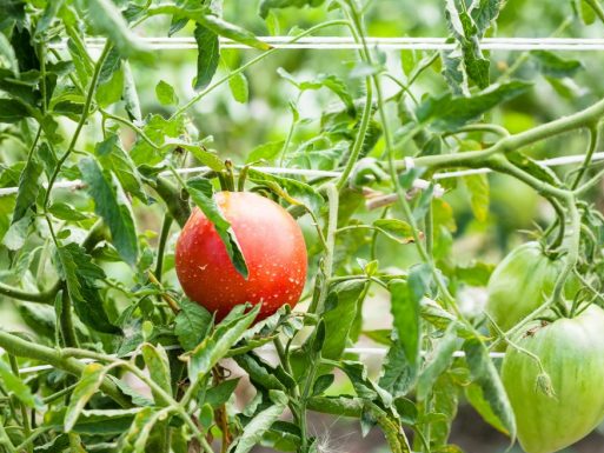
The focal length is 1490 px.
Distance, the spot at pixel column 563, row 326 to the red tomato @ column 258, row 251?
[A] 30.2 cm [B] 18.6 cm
B
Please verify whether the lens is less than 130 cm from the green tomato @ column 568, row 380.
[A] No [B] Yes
B
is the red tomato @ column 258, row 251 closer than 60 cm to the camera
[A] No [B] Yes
A
